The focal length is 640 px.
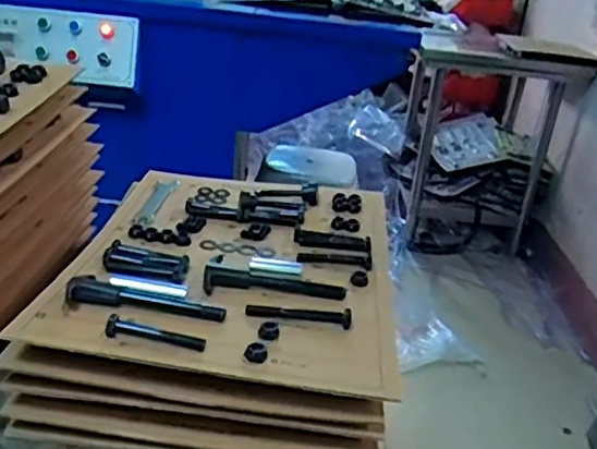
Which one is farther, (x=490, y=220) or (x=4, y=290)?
(x=490, y=220)

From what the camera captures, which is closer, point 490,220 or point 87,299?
point 87,299

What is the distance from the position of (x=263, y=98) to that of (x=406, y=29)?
1.633 ft

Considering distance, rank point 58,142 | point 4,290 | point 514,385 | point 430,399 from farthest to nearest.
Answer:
1. point 514,385
2. point 430,399
3. point 58,142
4. point 4,290

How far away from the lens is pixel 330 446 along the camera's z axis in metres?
0.50

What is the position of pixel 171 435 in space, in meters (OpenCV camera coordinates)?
(-0.102, 0.169, 0.510)

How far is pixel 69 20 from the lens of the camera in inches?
56.66

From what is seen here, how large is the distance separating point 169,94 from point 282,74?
317 mm

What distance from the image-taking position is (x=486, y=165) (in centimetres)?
241.7

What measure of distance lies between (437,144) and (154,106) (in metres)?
1.25

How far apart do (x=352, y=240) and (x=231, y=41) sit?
105.2 centimetres

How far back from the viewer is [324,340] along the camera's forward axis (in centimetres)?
52.3

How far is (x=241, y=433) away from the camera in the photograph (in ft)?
1.67

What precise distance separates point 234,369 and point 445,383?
4.604 ft

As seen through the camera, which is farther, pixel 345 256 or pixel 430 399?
pixel 430 399

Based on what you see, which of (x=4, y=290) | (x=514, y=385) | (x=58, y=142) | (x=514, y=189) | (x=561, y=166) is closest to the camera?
(x=4, y=290)

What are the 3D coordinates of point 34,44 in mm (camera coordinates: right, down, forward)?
(-600, -410, 1449)

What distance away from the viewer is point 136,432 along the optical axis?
507 millimetres

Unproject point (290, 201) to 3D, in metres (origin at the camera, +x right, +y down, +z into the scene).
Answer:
(-0.009, -0.027, 0.733)

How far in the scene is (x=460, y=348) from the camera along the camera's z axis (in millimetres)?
1908

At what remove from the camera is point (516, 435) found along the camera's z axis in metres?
1.65

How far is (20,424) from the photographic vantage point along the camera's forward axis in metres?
0.51

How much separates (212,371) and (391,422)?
3.850 ft
